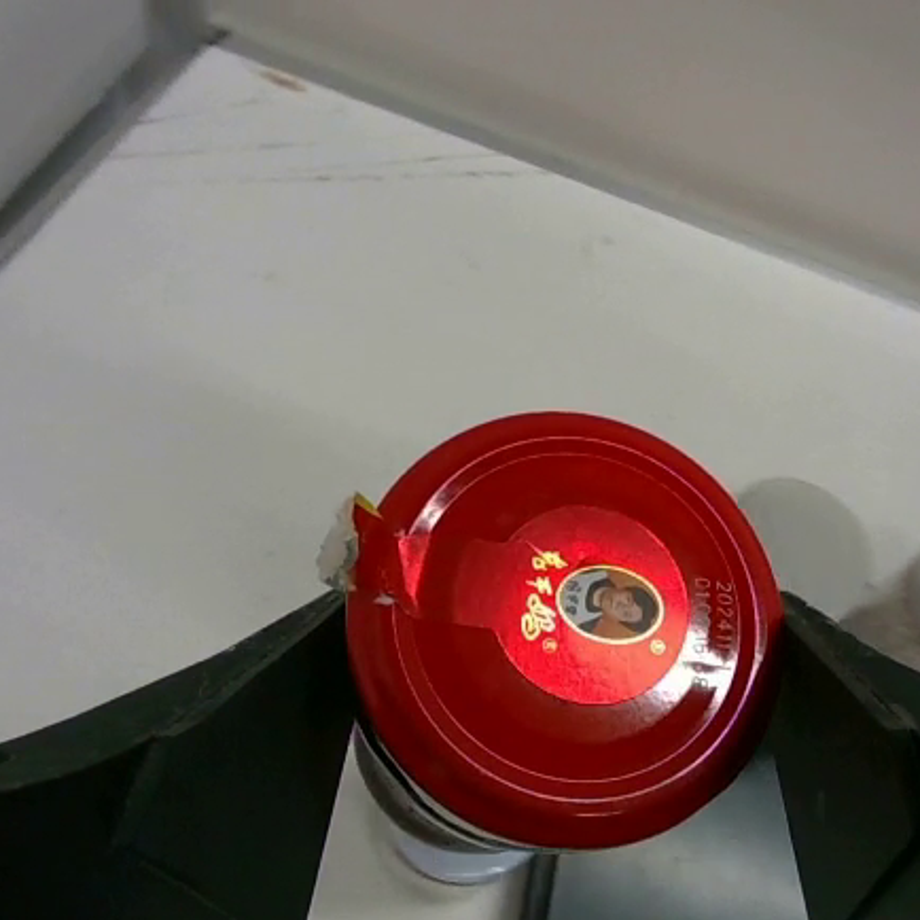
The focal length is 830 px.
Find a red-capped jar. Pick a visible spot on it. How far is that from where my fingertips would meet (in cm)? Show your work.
Where the fingertips would meet: pixel (560, 612), depth ≈ 14.9 cm
Red-capped jar: pixel (567, 603), depth ≈ 12.1 cm
Ahead = object depth − fingertip depth = 12.1 − 14.9 = -2.8 cm
Right of the fingertips ≈ 0.2 cm
Down from the fingertips ≈ -0.5 cm
Total distance = √(ahead² + right² + down²) = √((-2.8)² + 0.2² + (-0.5)²) = 2.9 cm
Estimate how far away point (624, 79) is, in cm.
55.0
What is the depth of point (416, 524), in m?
0.120
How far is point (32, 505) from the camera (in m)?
0.387
